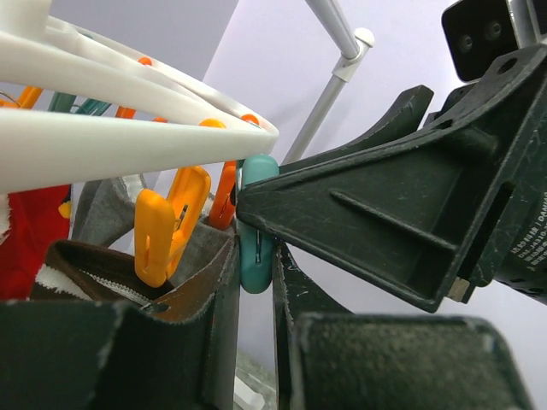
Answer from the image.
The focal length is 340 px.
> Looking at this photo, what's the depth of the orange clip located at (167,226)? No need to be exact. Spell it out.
thirteen centimetres
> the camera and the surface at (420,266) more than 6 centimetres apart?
yes
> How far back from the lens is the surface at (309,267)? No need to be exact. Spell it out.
sixty-seven centimetres
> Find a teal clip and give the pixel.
(256,266)
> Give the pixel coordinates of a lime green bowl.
can't see any lime green bowl
